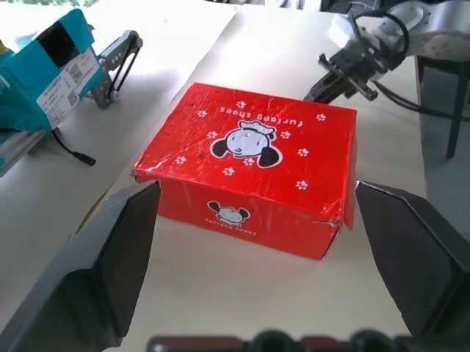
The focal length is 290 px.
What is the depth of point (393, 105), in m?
0.444
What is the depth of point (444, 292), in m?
0.063
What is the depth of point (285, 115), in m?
0.326
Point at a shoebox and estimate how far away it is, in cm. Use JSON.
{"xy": [253, 167], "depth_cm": 28.3}
